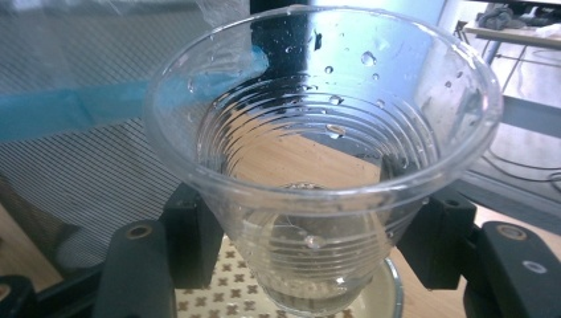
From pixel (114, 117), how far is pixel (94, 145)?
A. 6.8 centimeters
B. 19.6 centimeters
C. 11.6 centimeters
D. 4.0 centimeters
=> A
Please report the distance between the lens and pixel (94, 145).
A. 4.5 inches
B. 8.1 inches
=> B
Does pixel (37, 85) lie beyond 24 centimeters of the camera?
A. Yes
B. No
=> B
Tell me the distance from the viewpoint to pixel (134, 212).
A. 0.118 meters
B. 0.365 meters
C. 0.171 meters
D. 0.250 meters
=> D
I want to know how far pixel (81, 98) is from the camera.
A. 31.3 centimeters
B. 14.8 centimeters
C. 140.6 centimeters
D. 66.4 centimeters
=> B
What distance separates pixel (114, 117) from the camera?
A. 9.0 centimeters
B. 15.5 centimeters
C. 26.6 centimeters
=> B
